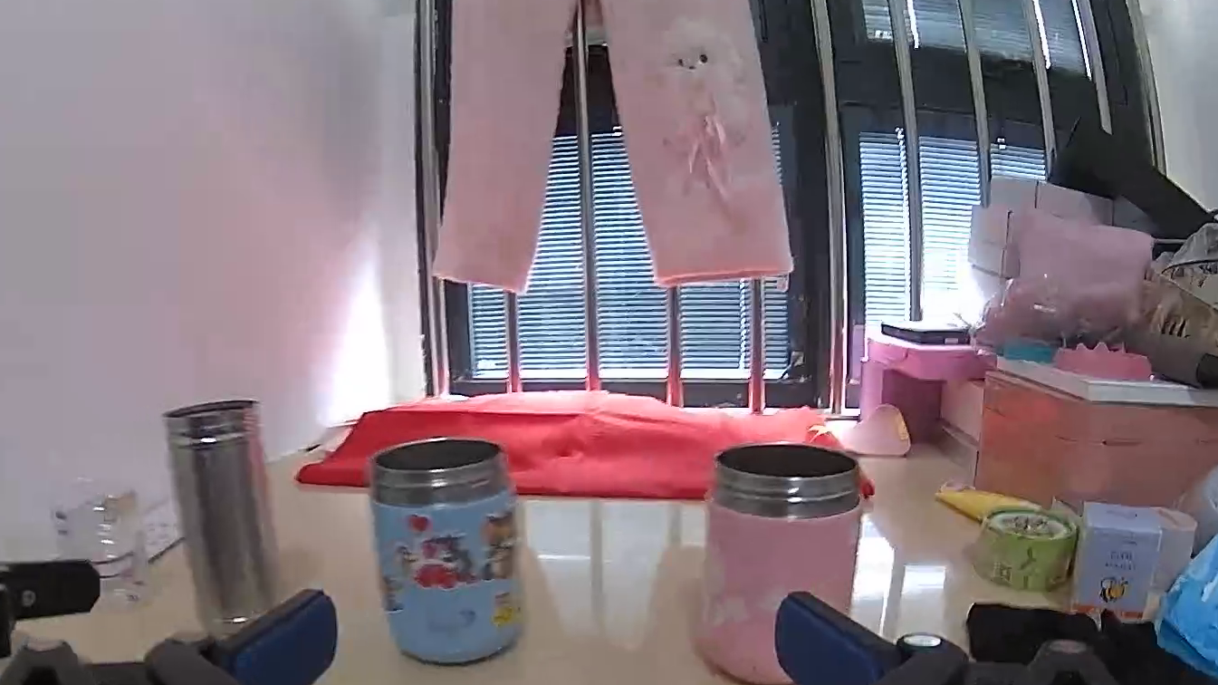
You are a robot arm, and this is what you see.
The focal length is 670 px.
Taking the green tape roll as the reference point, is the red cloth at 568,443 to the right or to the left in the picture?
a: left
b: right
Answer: a
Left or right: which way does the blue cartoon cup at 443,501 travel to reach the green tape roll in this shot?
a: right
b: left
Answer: a
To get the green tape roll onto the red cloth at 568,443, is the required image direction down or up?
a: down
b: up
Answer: b
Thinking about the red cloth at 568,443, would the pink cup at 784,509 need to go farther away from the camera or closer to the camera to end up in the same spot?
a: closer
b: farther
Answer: b
